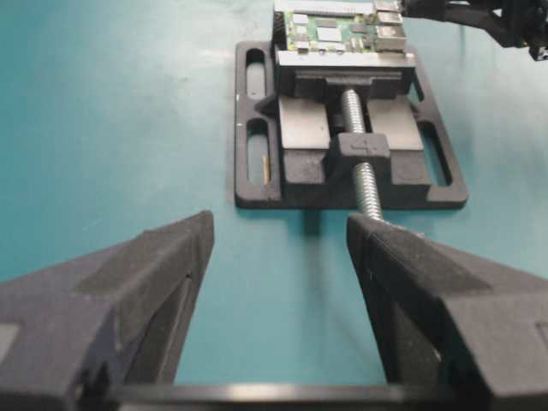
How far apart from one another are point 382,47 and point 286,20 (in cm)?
8.0

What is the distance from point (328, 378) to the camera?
305 mm

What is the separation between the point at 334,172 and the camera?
0.351m

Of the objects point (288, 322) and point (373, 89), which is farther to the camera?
point (373, 89)

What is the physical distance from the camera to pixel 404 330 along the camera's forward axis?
0.395 ft

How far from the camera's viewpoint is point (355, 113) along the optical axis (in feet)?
1.266

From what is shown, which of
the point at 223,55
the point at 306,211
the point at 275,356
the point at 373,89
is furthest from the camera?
the point at 223,55

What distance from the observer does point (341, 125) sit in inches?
15.94

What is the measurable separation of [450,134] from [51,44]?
0.360 metres

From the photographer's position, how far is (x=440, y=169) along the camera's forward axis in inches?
16.43

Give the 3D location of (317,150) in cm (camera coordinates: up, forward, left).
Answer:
(3.6, 37.9, -3.7)

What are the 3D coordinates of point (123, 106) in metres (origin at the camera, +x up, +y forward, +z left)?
(0.078, 0.443, 0.114)

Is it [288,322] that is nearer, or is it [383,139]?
[288,322]

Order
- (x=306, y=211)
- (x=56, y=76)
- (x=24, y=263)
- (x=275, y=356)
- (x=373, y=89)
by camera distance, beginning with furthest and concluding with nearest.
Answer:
1. (x=56, y=76)
2. (x=373, y=89)
3. (x=306, y=211)
4. (x=24, y=263)
5. (x=275, y=356)

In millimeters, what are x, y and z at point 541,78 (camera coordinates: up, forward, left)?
(115, 502, -257)

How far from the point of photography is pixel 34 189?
0.379 metres

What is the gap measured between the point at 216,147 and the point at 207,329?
153mm

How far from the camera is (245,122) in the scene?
0.424 m

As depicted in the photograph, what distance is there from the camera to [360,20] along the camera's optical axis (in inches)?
17.57

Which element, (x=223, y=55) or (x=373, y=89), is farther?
(x=223, y=55)

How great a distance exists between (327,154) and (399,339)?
248 millimetres

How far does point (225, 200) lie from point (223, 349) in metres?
0.112

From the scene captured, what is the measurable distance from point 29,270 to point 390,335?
272mm
